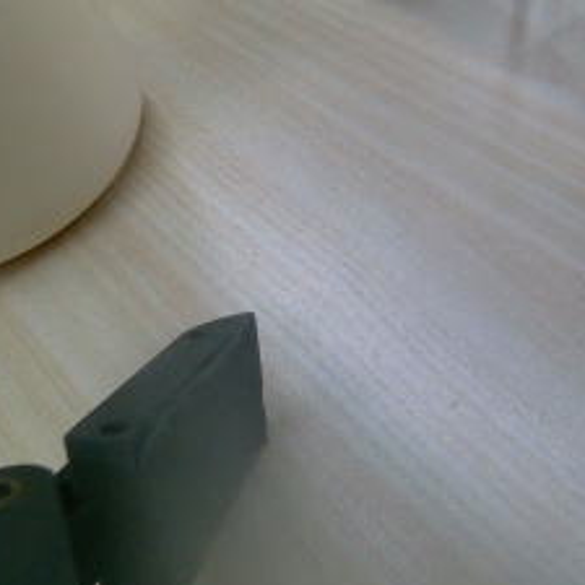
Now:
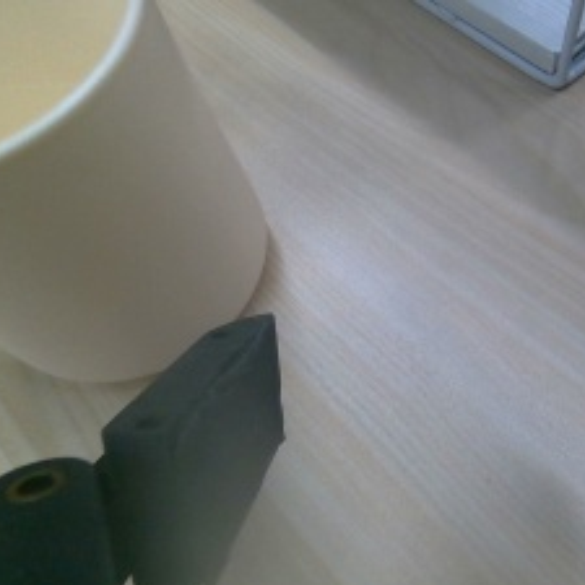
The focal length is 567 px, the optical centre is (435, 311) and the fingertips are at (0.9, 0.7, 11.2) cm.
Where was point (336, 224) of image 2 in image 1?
[243, 95]
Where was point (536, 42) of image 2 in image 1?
out of view
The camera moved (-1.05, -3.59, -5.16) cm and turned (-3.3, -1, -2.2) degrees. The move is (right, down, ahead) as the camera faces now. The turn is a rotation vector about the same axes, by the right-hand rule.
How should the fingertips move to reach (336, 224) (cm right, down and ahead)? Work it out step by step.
Same point in image 1: (243, 95)
Lens distortion: small
Without the rotation = (243, 95) rotated by (3.3, 1, 2.2) degrees = (259, 51)
Parallax in y = 51 - 224 = -173 px
Pixels from centre = 51 - 311 = -260 px
Depth = (focal length × move down - pixels from centre × move ahead) / parallax = (567 × (-3.59) - (-260) × (-5.16)) / (-173) = (-2035.53 - 1341.6) / (-173) = -3377.13 / (-173) = 19.5 cm
Right of the camera = (x - centre x) × depth / focal length = (336 - 435) × 19.5 / 567 = -3.4 cm
Down from the camera = (y - centre y) × depth / focal length = (224 - 311) × 19.5 / 567 = -3.0 cm
From the fingertips = (right, down, depth) - fingertips = (-3.4, -3.0, 19.5) - (0.9, 0.7, 11.2) = (-4.3, -3.7, 8.3) cm
If I closed now, would that point be between the fingertips? no
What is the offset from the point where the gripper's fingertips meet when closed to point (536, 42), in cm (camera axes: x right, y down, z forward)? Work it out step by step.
Same point in image 1: out of view, so can't triangulate
Estimated depth ≈ 20.7 cm
Right of the camera = (x - centre x) × depth / focal length = (536 - 435) × 20.7 / 567 = 3.7 cm
Down from the camera = (y - centre y) × depth / focal length = (42 - 311) × 20.7 / 567 = -9.8 cm
From the fingertips = (right, down, depth) - fingertips = (3.7, -9.8, 20.7) - (0.9, 0.7, 11.2) = (2.8, -10.5, 9.5) cm
If I closed now, would that point be between the fingertips? no
